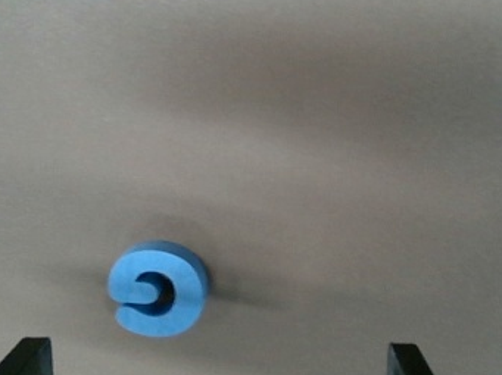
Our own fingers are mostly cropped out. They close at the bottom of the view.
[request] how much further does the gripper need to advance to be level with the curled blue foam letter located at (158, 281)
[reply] 2.9 cm
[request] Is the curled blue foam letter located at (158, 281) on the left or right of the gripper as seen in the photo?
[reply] left
